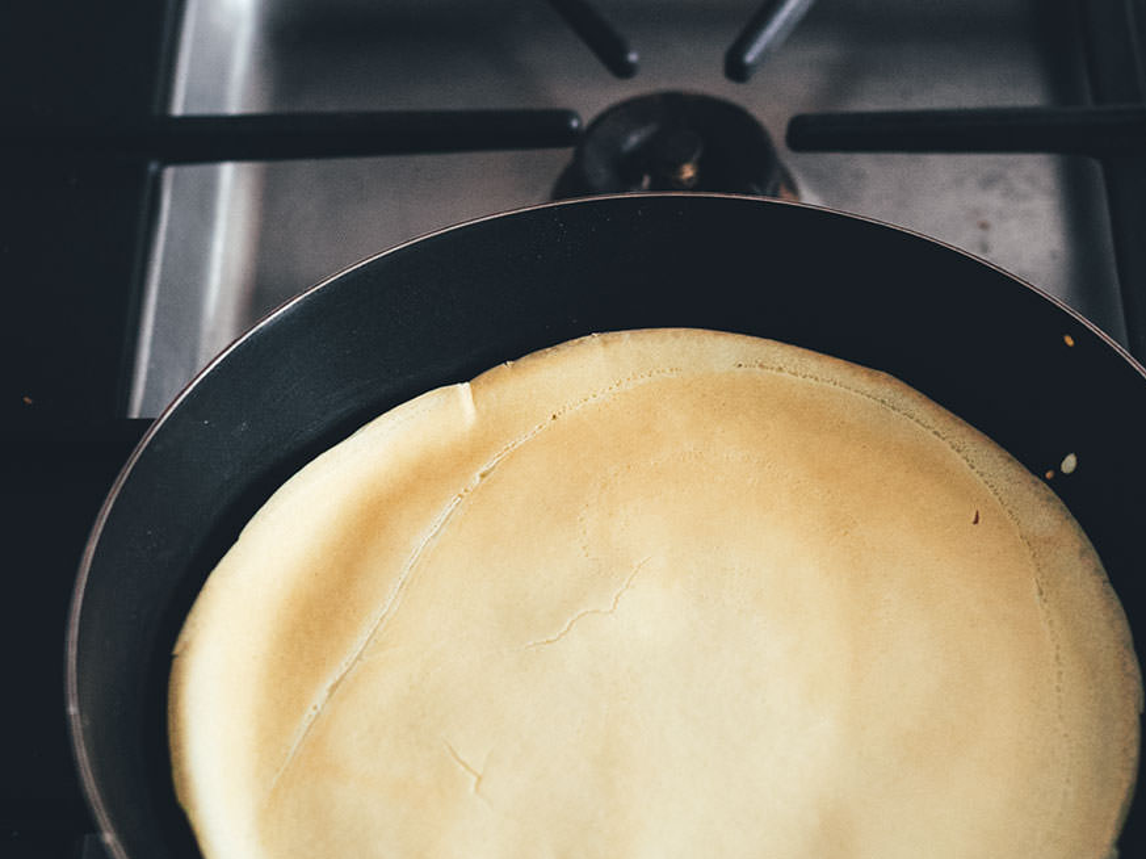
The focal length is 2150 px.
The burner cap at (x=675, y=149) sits 60 cm from the camera.
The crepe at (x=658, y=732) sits 53 cm from the camera.
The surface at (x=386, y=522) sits 56 cm from the camera.
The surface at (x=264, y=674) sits 54 cm from the camera.
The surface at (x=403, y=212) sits 63 cm from the camera.
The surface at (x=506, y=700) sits 53 cm from the camera.
